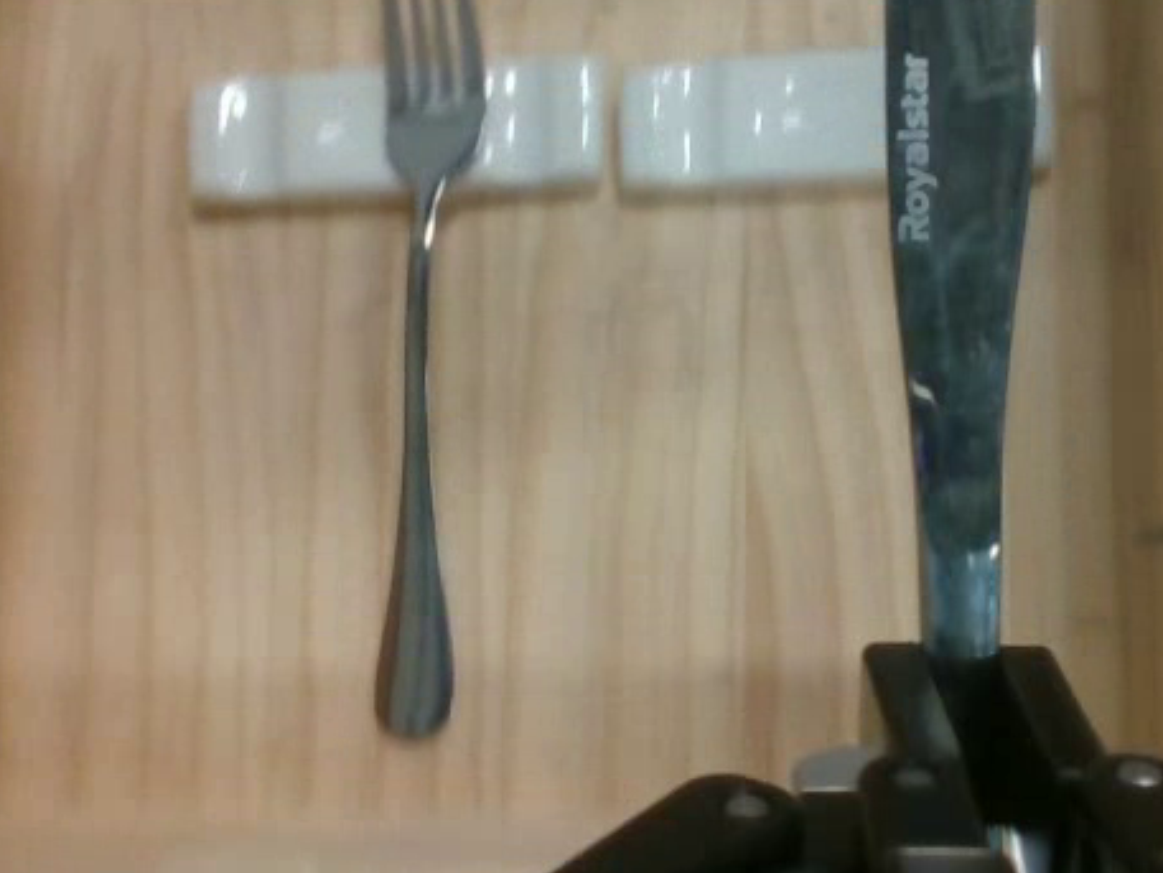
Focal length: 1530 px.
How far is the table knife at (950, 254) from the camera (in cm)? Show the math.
True size ≈ 1.5 cm
Endpoints: (894, 254), (1021, 254)
Apparent size = 1021 − 894 = 127 px
Distance = focal length × true size / apparent size = 1530 × 1.5 / 127 = 18.1 cm
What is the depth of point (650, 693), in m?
0.403
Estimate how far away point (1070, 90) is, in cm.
40.8
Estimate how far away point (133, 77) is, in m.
0.440
